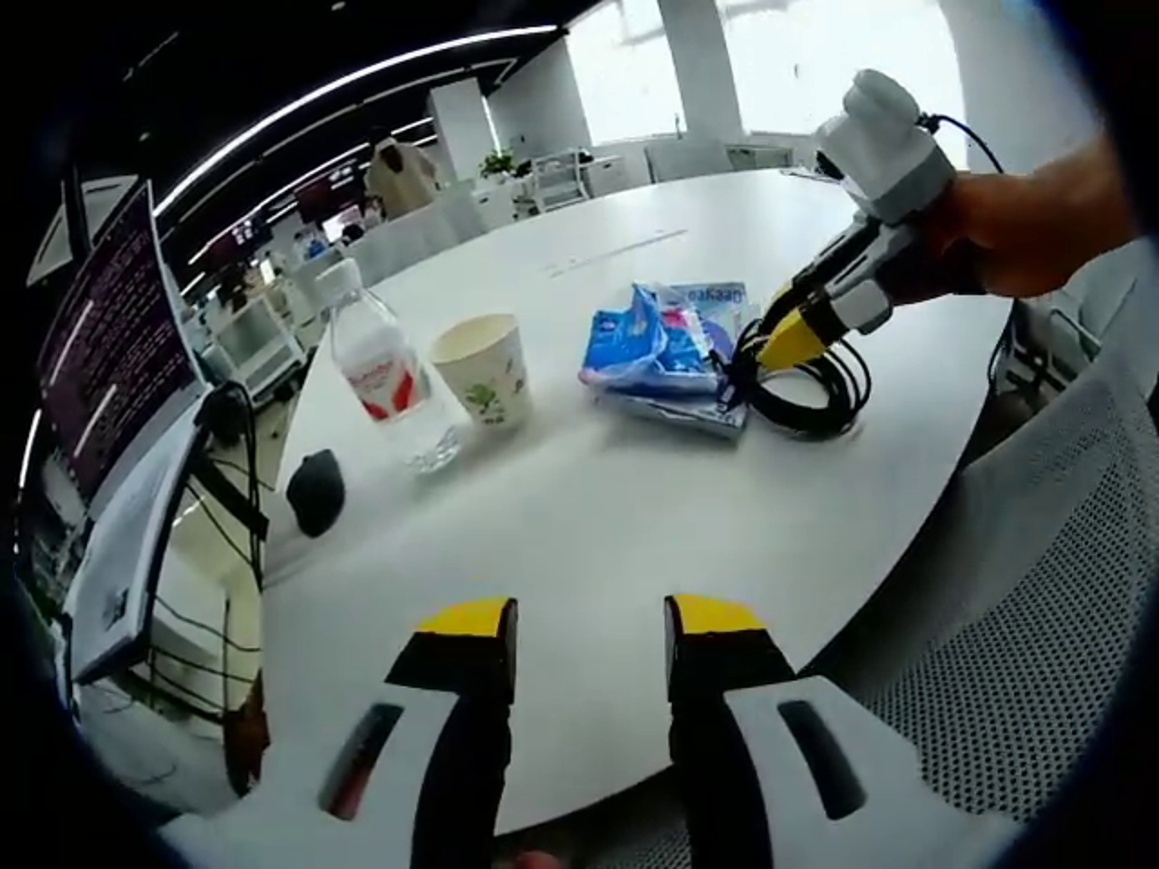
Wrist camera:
Roughly where is the paper cup relative to the camera, in cm? Use x right, y up, z backward for the axes and give x, y, z. Answer: [-7.5, 4.4, -25.8]
